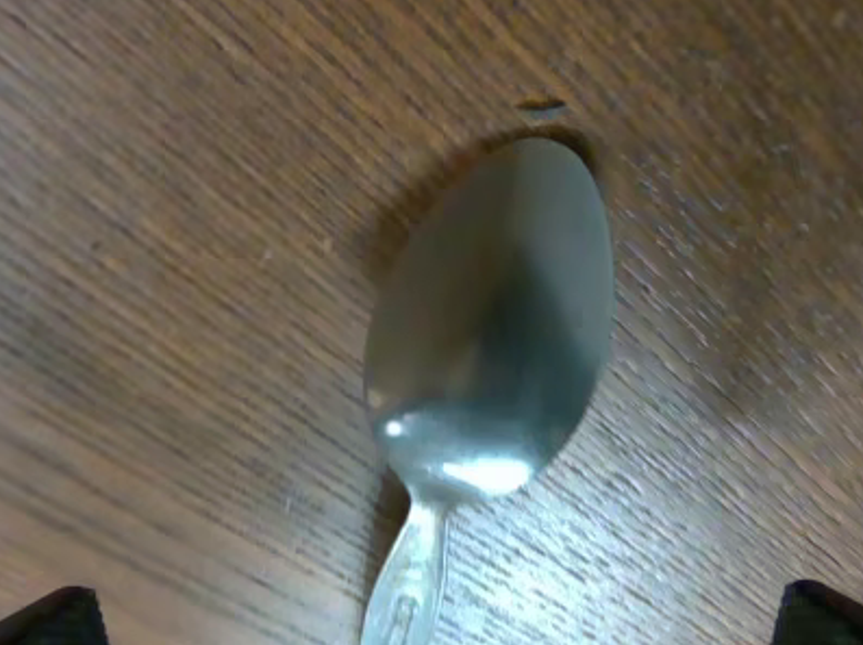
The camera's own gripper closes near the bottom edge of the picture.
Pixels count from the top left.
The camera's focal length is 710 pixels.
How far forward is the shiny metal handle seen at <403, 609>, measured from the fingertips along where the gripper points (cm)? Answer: 1.4
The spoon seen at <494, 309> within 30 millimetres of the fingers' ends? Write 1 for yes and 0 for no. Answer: 0
